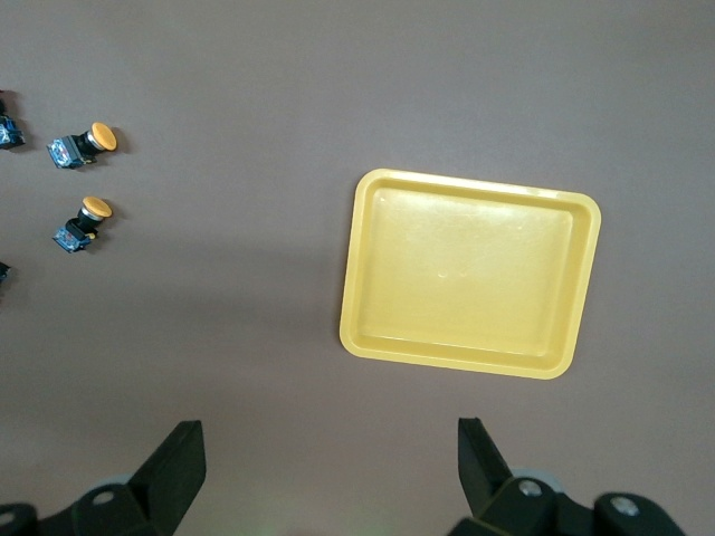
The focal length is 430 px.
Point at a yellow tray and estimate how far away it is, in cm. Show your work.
Pixel: (470, 270)
Opposite edges: (347, 260), (586, 289)
Apparent span = sqrt((586 - 347)**2 + (289 - 260)**2) = 241 px
Real span ~ 33.4 cm
Distance from the camera = focal length * real span / apparent span = 430 * 33.4 / 241 = 59.6 cm
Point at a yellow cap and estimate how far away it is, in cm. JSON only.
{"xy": [103, 134], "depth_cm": 57.4}
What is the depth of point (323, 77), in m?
0.581
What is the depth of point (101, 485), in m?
0.684
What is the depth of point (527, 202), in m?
0.598
